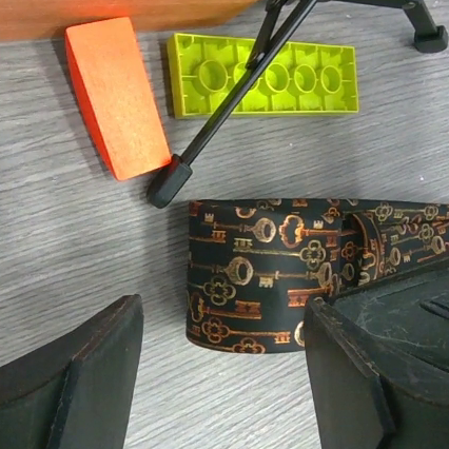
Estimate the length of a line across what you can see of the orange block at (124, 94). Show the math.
Real size ≈ 2.7 cm
Edge pixels: (81, 108), (150, 87)
Size in the image = sqrt((150 - 81)^2 + (108 - 87)^2) = 72 px
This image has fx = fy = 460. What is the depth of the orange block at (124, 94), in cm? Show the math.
Distance from the camera = focal length * real size / size in the image = 460 * 2.7 / 72 = 17.2 cm
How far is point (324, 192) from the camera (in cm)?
23.7
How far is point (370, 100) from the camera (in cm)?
24.9
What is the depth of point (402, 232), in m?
0.254
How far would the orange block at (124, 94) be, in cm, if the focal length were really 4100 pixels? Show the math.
Distance from the camera = focal length * real size / size in the image = 4100 * 2.7 / 72 = 153.8 cm
